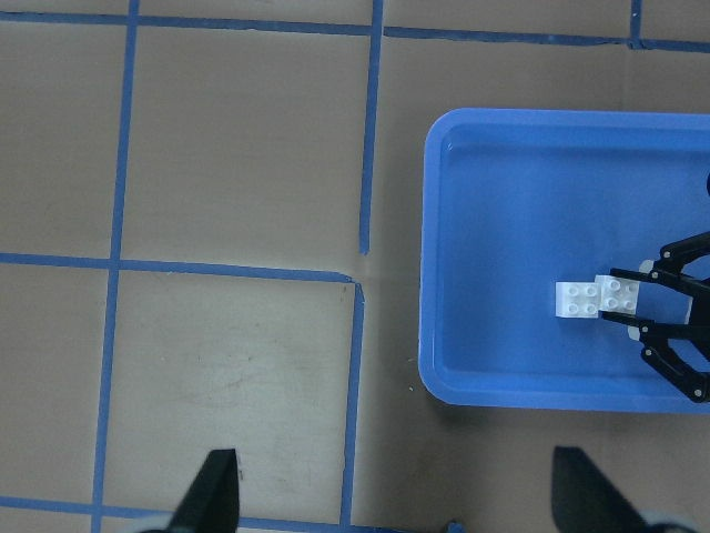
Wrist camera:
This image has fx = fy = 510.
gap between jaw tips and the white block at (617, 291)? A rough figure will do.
38 centimetres.

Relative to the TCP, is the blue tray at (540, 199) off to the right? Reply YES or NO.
YES.

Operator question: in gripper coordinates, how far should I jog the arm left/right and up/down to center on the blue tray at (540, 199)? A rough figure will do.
Right 16 centimetres, up 9 centimetres.

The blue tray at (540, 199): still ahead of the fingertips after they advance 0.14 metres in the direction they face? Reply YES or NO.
YES.

